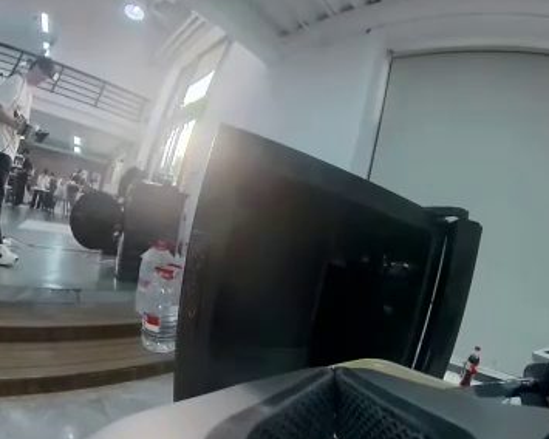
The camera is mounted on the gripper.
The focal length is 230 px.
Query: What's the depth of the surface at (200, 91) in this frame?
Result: 4815 millimeters, roughly.
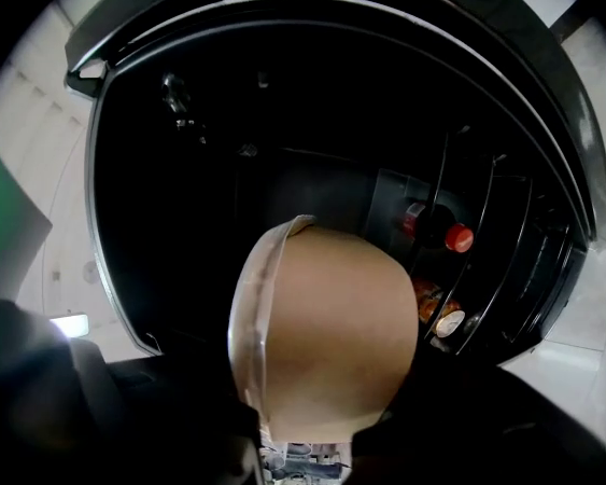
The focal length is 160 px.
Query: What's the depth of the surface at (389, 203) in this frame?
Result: 350 millimeters, roughly.
